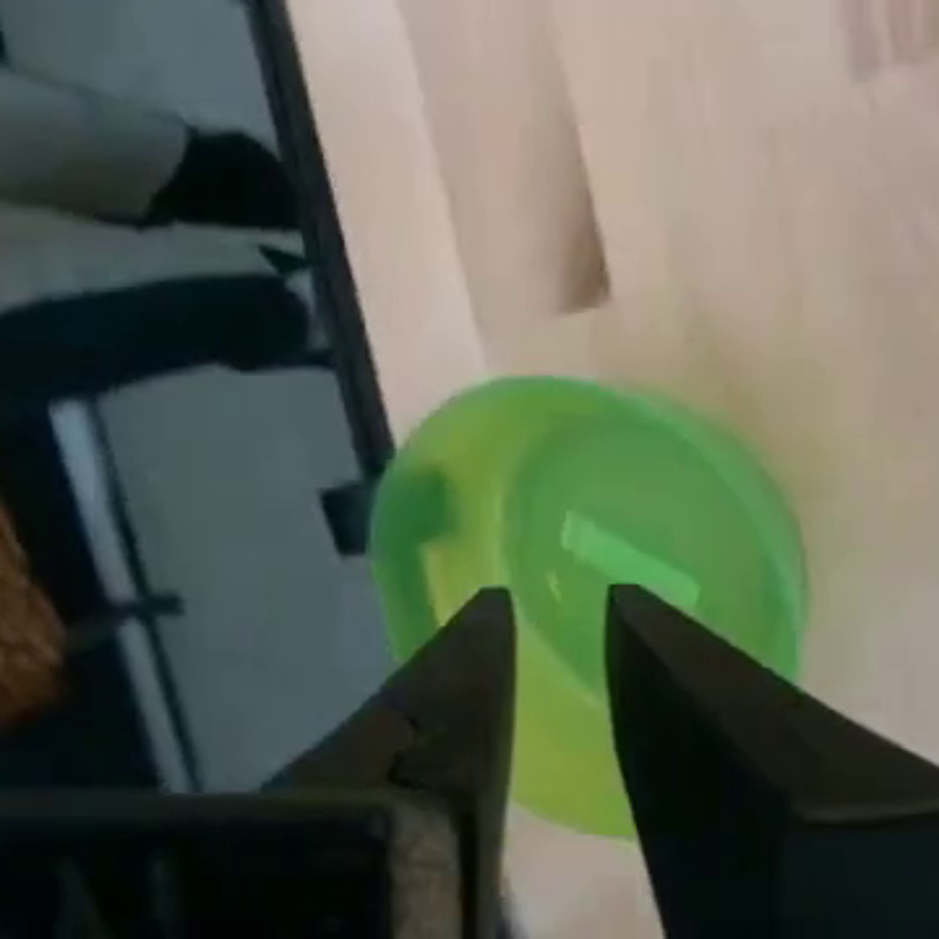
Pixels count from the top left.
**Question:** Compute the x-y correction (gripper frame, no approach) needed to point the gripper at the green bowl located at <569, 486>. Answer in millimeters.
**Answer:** The gripper should go 18 mm right and 34 mm down.

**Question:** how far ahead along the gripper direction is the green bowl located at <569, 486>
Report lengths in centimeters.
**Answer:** 13.4 cm in the pointing direction.

